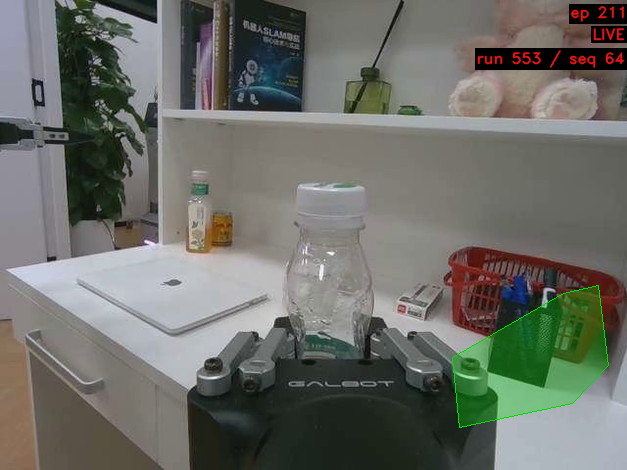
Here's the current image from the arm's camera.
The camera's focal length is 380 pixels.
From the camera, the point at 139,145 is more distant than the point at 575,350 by 2192mm.
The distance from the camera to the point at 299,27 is 915mm.
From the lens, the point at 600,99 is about 566mm away.
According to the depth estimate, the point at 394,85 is 830mm from the camera.
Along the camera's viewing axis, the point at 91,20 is 2448mm out.
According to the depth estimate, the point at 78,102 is 2427mm from the camera.
